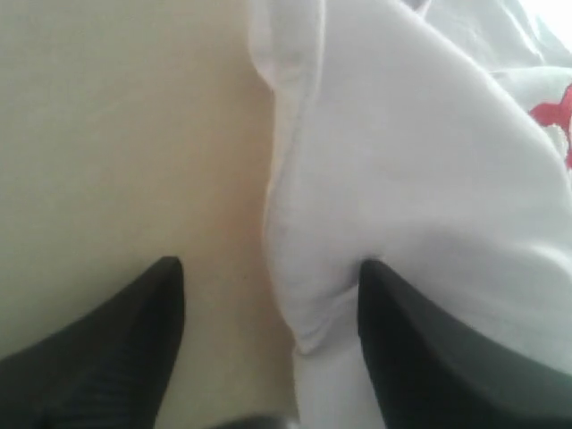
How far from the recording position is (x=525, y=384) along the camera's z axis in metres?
0.066

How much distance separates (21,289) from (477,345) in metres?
0.100

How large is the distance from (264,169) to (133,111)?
0.048 metres

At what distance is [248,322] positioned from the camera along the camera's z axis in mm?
141

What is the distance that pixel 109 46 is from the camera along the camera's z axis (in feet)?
0.423

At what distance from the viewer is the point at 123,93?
0.423 ft

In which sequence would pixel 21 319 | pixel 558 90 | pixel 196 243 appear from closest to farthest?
1. pixel 21 319
2. pixel 196 243
3. pixel 558 90

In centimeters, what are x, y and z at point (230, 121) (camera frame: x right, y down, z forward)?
(-1.8, -2.5, 15.0)

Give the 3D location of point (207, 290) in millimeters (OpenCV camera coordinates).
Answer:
(-23, 29, 135)

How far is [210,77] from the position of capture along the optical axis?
148 mm

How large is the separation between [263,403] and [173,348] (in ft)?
0.134

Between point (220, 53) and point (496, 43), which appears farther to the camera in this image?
point (496, 43)

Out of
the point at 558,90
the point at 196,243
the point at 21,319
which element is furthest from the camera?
the point at 558,90

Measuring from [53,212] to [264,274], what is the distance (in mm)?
66

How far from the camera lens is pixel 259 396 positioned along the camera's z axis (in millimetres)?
139

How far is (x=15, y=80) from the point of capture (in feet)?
0.369

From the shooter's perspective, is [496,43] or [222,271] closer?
[222,271]

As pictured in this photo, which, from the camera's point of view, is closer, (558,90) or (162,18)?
(162,18)

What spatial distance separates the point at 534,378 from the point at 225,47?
13.1 centimetres

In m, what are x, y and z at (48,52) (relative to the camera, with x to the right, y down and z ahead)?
(-0.063, -0.038, 0.118)

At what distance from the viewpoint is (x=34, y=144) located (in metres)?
0.113

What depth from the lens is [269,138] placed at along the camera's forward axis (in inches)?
6.27
